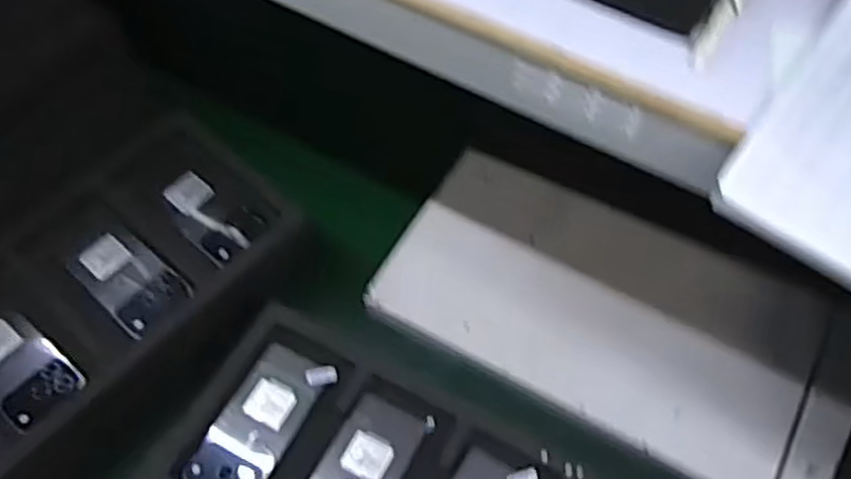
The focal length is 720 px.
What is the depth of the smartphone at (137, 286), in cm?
70.3
